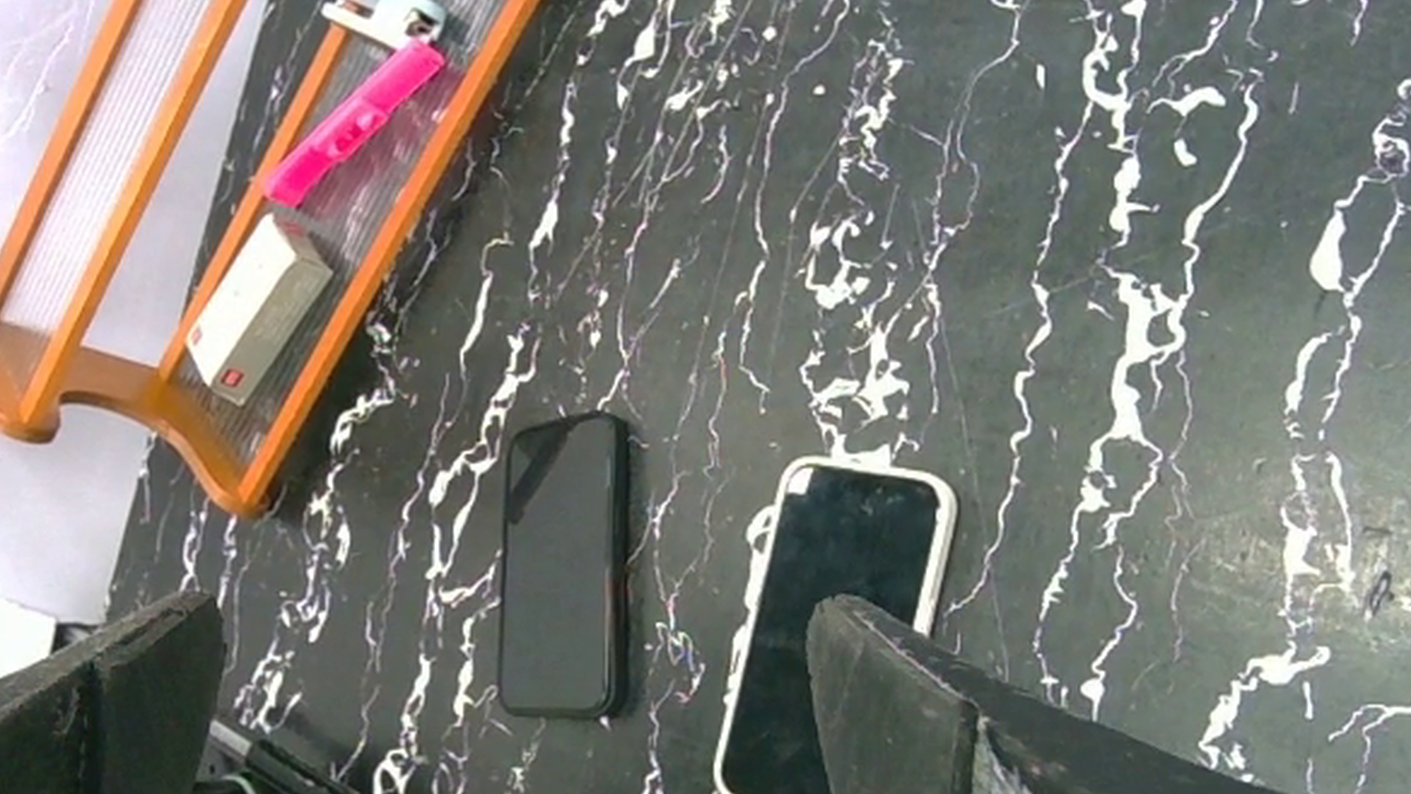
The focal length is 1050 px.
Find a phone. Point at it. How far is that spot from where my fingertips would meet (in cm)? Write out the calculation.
Where the fingertips would meet: at (510, 617), depth ≈ 14.9 cm
Phone: at (568, 457), depth ≈ 53.5 cm
Forward = object depth - fingertip depth = 53.5 - 14.9 = 38.6 cm
Right of the fingertips ≈ 0.9 cm
Down from the fingertips ≈ -3.6 cm
Straight-line distance = √(forward² + right² + down²) = √(38.6² + 0.9² + (-3.6)²) = 38.8 cm
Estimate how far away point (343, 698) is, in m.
0.631
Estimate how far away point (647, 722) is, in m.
0.489
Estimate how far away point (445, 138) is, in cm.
62.5
